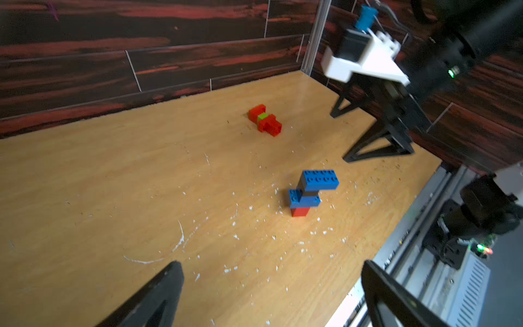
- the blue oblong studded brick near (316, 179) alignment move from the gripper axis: right 9.0cm, then down 8.5cm
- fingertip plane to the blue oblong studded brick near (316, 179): 22.3cm
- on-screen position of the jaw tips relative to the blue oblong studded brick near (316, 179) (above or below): below
